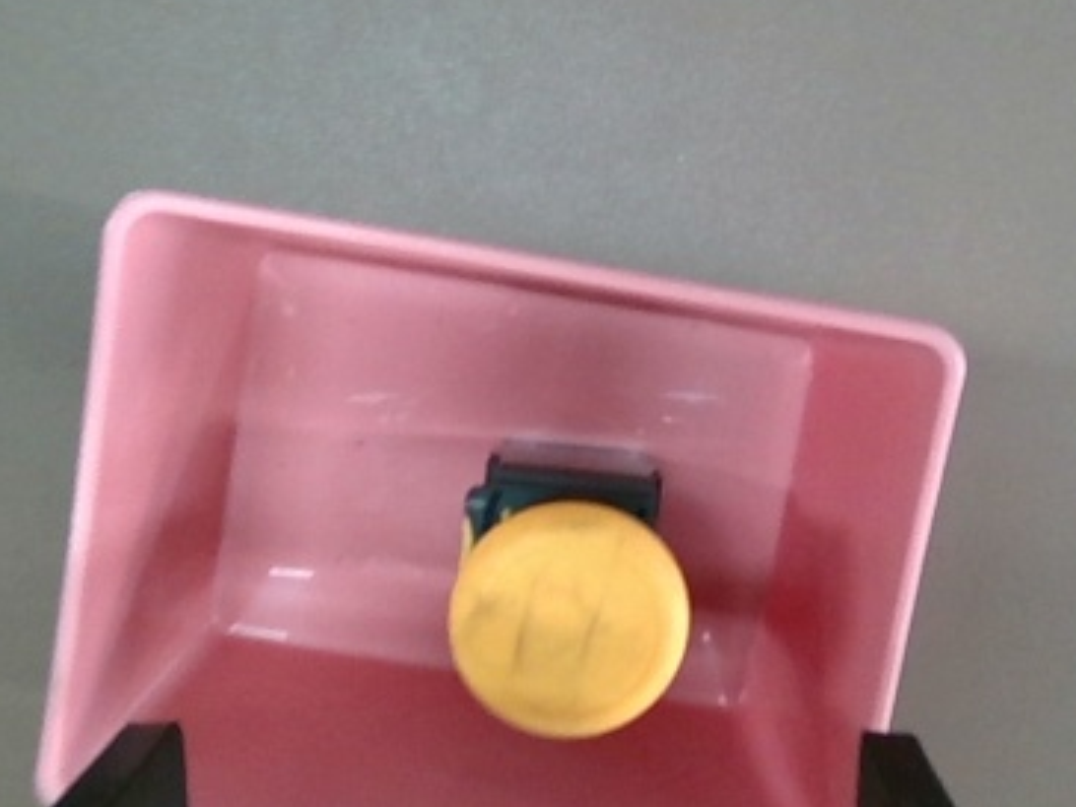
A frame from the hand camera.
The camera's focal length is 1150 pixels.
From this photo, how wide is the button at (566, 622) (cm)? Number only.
3.8
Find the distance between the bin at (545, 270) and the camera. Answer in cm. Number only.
19.0
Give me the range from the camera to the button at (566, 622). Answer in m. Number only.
0.183
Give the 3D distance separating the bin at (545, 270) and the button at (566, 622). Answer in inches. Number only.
2.3
